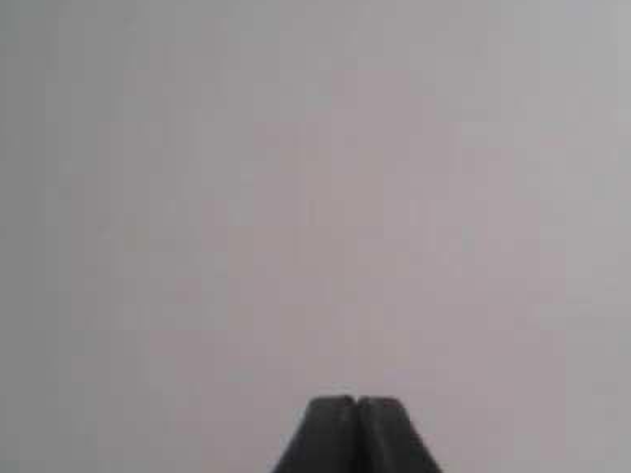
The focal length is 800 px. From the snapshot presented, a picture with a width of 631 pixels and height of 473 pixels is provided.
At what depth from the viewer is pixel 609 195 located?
0.64 m

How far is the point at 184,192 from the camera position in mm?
632

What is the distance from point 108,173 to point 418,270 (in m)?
0.26

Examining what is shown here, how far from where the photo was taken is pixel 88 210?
0.63 meters

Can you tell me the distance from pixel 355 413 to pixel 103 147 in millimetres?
551

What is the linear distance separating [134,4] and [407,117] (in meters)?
0.22

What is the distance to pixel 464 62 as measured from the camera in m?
0.62

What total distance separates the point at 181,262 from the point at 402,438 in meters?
0.55

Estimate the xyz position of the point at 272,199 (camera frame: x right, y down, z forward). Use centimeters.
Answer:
(-3.4, -3.0, 63.4)

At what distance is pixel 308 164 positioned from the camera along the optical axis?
2.066ft

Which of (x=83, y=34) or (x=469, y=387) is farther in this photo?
(x=469, y=387)

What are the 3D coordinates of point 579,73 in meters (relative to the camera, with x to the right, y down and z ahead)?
(0.206, -0.127, 0.618)

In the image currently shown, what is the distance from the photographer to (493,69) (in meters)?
0.62

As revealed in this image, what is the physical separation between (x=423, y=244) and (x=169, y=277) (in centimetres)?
20.4

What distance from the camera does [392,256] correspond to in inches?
25.28

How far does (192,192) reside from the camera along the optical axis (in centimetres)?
63.2

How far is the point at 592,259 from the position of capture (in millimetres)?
645

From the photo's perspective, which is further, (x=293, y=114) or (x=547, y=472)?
(x=547, y=472)

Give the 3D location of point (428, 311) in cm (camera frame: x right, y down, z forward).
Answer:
(9.3, 6.1, 65.0)

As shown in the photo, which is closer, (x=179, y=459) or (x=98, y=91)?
(x=98, y=91)

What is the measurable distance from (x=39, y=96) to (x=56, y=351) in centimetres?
19.9
